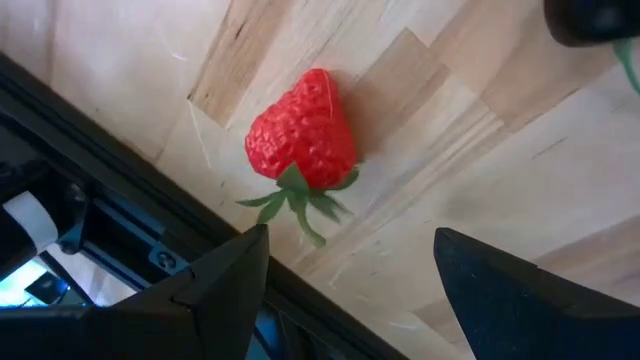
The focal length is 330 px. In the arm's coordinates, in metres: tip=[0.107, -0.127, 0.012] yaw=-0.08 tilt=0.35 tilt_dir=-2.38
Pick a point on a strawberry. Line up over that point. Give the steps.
Strawberry: at (303, 132)
Where the gripper would land: (361, 202)
Error right in the image ≈ -0.014 m
Error up in the image ≈ 0.039 m
Image right, in the arm's axes = (cos(yaw), sin(yaw)) = (cos(-0.08), sin(-0.08)) = (0.997, -0.080)
Image up, in the arm's axes = (-sin(yaw), cos(yaw)) = (0.080, 0.997)
Move = error right · image right + error up · image up = -0.014 · (0.997, -0.080) + 0.039 · (0.080, 0.997) = (-0.011, 0.040) m
Goal = tip + move = (0.107, -0.127) + (-0.011, 0.040) = (0.096, -0.087) m
Length of the move = √((-0.011)² + 0.040²) = 0.041 m
Lined up to begin with (within 0.02 m)? 0.041 ≥ 0.02, so no
